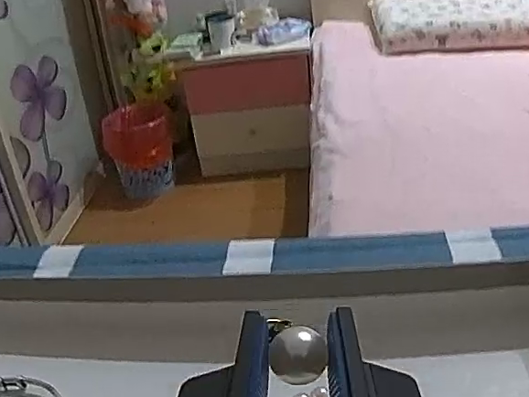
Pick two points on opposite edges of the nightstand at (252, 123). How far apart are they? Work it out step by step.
True size ≈ 44.8 cm
Opposite edges: (243, 44), (258, 170)
Size in pixels = √((258 − 243)² + (170 − 44)²) = 127 px
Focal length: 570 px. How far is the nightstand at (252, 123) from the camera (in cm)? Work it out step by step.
Depth = focal length × true size ÷ size in pixels = 570 × 44.8 ÷ 127 = 201.1 cm
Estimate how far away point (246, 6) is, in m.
2.022
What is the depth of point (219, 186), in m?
1.989
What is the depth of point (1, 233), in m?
1.458
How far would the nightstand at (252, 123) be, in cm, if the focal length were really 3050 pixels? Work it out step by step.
Depth = focal length × true size ÷ size in pixels = 3050 × 44.8 ÷ 127 = 1075.9 cm
